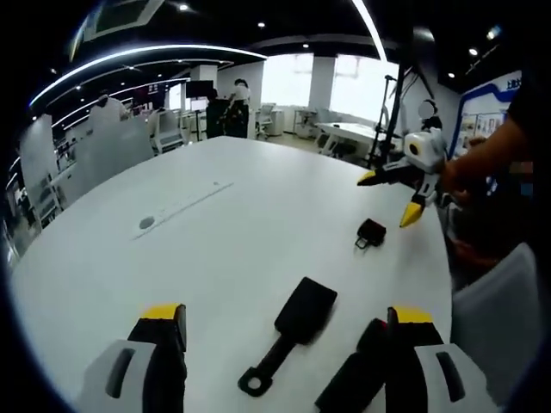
depth reading for the spot at (411, 114) (inches) = 103.7
Euclidean distance the spot at (306, 188) to the spot at (304, 237) (inches) = 7.4
measured depth of the spot at (304, 237) (inches) = 12.8
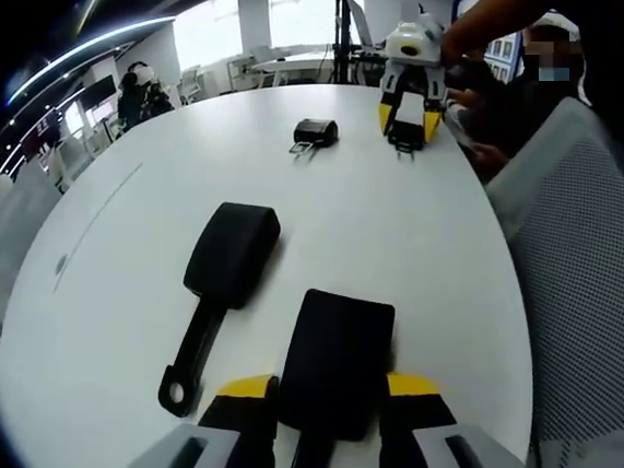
depth reading for the spot at (164, 359) (inches) = 4.8
Euclidean distance the spot at (234, 140) to the spot at (303, 339) (inches) = 12.5
measured depth of the spot at (322, 98) (inches) = 17.6
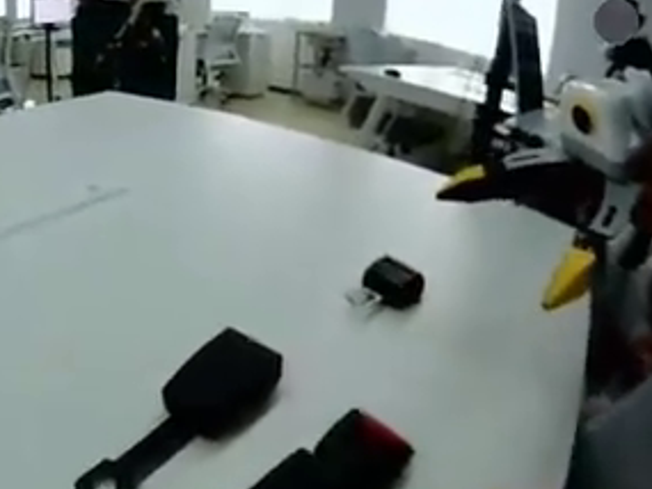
depth reading for the spot at (12, 138) (inches) = 28.5
Euclidean distance the spot at (497, 243) to the spot at (584, 234) (inches) = 10.9
measured depth of the spot at (250, 382) (inches) = 11.6
